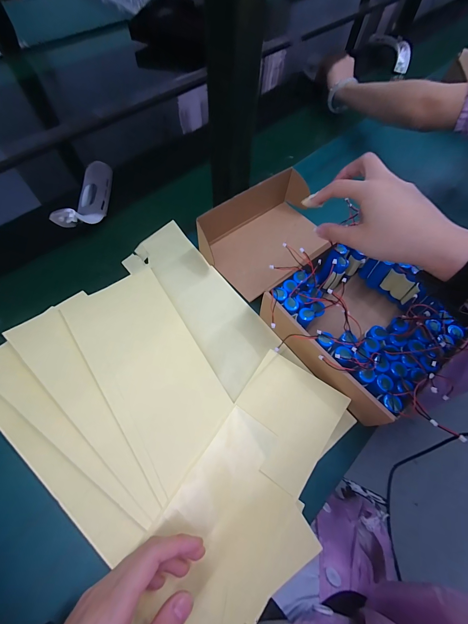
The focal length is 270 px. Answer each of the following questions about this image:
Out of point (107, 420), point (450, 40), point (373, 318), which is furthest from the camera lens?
point (450, 40)

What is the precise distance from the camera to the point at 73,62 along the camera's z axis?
81.0 cm

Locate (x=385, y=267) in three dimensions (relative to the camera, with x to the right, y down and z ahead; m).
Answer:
(0.214, -0.062, 0.376)

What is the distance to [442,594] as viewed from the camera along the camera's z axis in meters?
0.205

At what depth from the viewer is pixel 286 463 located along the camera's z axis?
0.953 ft

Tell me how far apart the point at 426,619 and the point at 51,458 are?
0.382 metres

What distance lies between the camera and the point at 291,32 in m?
0.782

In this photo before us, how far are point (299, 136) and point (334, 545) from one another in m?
0.855

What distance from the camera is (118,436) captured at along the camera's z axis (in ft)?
0.992

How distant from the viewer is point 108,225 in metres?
0.483

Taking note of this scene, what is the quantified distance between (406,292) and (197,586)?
1.376ft

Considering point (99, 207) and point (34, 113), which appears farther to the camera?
point (34, 113)

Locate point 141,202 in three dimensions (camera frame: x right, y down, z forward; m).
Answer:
(-0.175, -0.208, 0.504)

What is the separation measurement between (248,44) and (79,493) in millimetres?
493

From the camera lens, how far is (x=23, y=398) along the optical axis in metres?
0.318

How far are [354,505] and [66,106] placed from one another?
51.89 inches

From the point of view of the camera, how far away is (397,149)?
0.609m

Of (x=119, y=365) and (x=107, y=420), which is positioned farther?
(x=119, y=365)

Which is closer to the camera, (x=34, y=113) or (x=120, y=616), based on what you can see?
(x=120, y=616)

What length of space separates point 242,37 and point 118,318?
0.344 meters

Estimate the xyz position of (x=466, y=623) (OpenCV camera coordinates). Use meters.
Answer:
(0.158, 0.211, 0.180)

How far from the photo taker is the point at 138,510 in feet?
0.901

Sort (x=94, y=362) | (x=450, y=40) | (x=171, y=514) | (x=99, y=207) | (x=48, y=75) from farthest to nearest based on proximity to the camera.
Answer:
(x=450, y=40) → (x=48, y=75) → (x=99, y=207) → (x=94, y=362) → (x=171, y=514)
